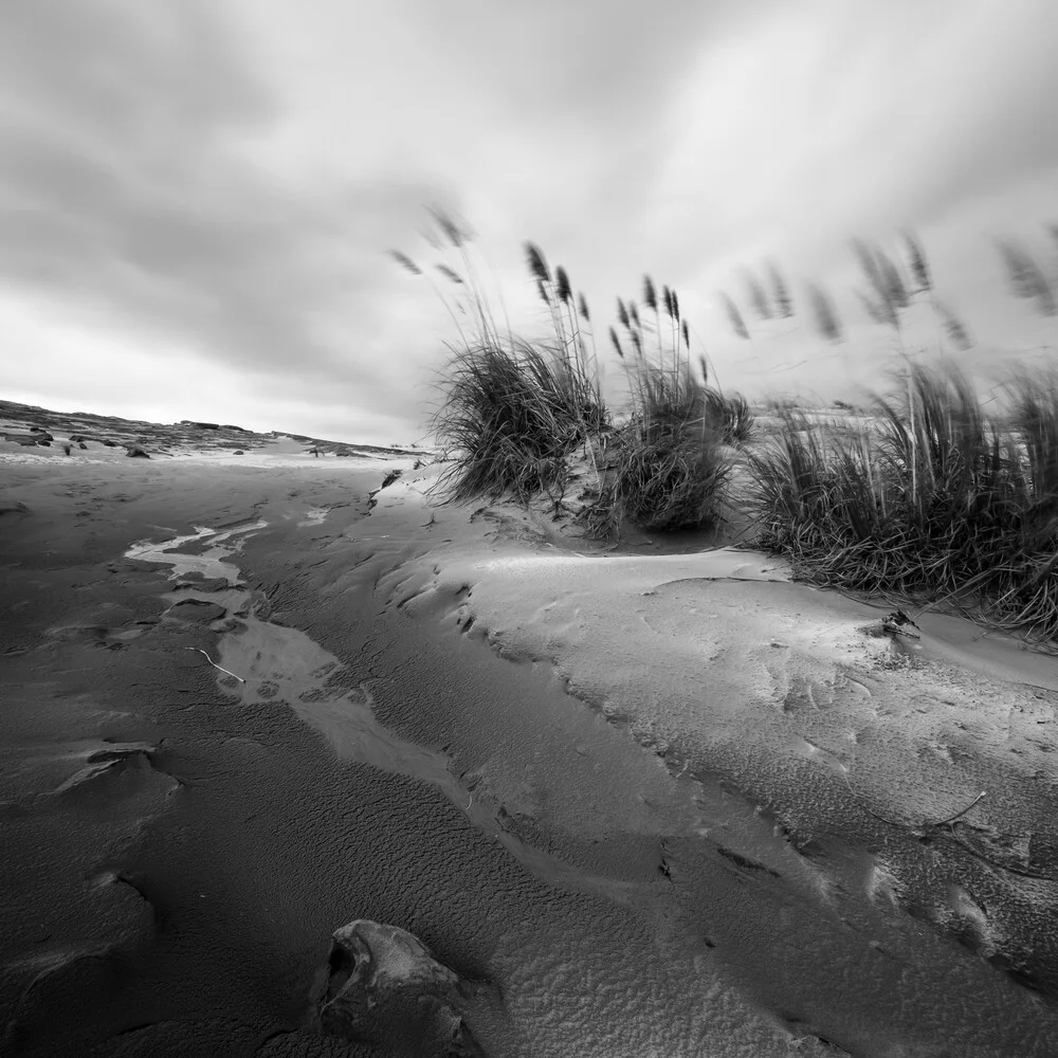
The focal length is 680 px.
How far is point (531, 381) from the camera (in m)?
4.883
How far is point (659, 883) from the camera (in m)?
1.707
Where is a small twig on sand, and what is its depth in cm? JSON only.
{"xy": [910, 825], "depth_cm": 174.0}
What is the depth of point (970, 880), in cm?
163.1
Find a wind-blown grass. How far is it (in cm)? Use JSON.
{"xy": [512, 419], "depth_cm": 482.1}
